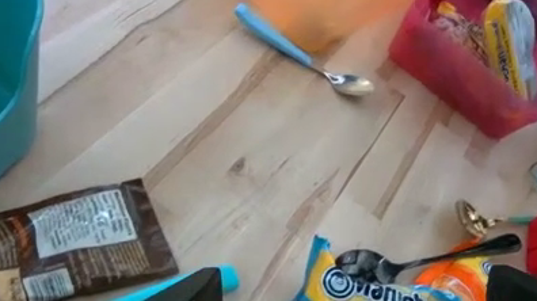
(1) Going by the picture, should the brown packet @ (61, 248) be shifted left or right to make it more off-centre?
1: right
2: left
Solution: 2
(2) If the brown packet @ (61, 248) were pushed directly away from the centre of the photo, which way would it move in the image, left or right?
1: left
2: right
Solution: 1
